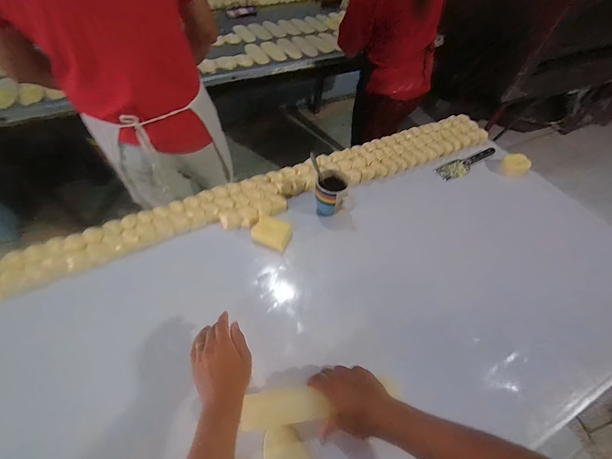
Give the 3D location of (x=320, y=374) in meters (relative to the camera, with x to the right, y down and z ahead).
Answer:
(0.025, 0.251, 0.473)

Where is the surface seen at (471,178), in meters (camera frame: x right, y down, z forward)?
(0.519, -0.159, 0.855)

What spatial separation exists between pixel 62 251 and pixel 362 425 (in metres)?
0.715

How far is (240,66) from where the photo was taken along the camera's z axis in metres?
1.188

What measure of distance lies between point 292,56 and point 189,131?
0.689 meters

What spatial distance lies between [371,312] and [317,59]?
1.132 metres

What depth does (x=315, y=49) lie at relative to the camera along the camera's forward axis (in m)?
1.303

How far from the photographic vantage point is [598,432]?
1135mm

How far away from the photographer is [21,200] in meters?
1.535

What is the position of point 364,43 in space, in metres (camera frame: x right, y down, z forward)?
(0.239, -0.757, 1.108)

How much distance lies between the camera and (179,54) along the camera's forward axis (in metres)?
0.732

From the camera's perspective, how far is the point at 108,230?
0.670m

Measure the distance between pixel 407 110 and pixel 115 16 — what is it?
1092 mm

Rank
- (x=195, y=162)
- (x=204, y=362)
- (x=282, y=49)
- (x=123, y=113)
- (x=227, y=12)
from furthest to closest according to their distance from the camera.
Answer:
(x=227, y=12)
(x=282, y=49)
(x=195, y=162)
(x=123, y=113)
(x=204, y=362)

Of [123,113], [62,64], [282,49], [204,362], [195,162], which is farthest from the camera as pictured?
[282,49]

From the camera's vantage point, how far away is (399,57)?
1.107 meters

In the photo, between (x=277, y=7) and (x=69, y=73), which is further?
(x=277, y=7)

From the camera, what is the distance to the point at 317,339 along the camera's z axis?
649 millimetres

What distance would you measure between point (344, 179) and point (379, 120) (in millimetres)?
812

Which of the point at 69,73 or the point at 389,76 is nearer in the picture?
the point at 69,73

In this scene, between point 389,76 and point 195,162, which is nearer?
point 195,162

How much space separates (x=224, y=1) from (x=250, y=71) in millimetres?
764

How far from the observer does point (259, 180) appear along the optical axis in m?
0.777
